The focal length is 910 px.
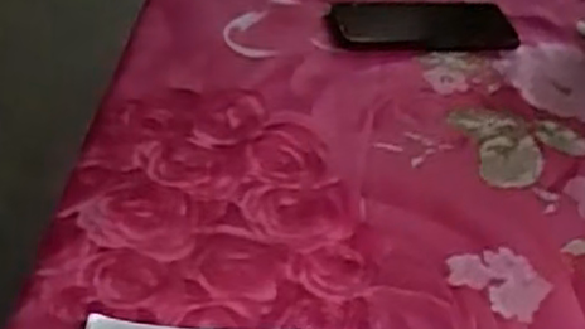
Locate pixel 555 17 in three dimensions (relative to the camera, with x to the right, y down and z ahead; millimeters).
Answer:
(239, -133, 803)

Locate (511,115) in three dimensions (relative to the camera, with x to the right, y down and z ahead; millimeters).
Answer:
(167, -37, 685)

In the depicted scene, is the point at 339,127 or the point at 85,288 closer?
the point at 85,288

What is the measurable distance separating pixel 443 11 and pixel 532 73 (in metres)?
0.099

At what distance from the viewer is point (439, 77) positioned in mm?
716

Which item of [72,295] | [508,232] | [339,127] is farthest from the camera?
[339,127]

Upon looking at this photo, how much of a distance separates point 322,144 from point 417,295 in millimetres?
154

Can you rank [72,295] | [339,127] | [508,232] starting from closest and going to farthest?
[72,295], [508,232], [339,127]

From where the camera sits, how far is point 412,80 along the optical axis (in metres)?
0.707

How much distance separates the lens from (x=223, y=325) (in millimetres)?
512

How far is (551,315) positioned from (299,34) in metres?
0.316

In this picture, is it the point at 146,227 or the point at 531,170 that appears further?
the point at 531,170

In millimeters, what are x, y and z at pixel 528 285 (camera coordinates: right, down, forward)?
(145, 74, 557)

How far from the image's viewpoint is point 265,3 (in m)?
0.787

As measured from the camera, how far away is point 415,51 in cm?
74.3

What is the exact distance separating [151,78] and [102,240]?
0.547 ft

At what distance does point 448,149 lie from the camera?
0.651 m

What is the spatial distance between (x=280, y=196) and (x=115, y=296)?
0.130 metres

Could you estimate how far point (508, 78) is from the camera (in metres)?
0.721

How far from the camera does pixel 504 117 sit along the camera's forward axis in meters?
0.683

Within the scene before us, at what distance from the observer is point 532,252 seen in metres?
0.579

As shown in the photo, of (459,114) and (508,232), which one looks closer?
(508,232)

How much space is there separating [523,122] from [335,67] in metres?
0.152
